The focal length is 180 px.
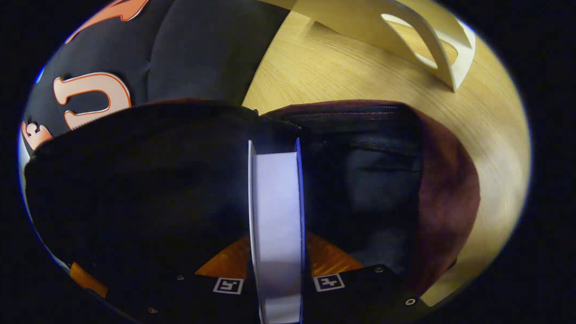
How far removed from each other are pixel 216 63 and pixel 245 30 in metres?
0.131

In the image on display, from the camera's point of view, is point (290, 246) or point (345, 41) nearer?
point (290, 246)

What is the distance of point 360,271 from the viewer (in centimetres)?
6.7

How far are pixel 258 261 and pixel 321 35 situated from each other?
0.378 metres

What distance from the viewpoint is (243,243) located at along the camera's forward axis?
114 mm

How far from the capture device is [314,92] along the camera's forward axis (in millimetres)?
268

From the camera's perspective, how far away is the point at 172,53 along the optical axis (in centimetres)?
26.6

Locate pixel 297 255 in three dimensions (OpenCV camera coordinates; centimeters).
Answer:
(0.7, 6.7, 9.6)

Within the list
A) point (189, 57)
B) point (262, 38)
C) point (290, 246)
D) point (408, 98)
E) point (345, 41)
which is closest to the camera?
point (290, 246)

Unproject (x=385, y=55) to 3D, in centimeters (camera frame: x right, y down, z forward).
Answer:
(12.7, -14.8, 15.2)

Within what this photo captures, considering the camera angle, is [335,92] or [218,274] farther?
[335,92]

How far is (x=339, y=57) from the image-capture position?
0.705 feet

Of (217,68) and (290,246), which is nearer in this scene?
(290,246)

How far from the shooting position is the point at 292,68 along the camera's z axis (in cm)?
32.0

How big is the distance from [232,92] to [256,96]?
87 millimetres

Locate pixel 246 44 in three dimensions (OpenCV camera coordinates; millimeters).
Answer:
(-102, -360, 357)

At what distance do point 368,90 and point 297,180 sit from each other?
0.541 feet

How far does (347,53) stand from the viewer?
0.201m

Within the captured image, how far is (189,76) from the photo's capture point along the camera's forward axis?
1.154 feet

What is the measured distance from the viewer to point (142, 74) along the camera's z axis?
26.5cm

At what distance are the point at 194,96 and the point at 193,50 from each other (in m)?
0.154

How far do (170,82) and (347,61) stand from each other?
1.393ft

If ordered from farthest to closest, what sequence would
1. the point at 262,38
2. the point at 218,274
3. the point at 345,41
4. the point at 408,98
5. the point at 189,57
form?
the point at 262,38 → the point at 189,57 → the point at 345,41 → the point at 408,98 → the point at 218,274
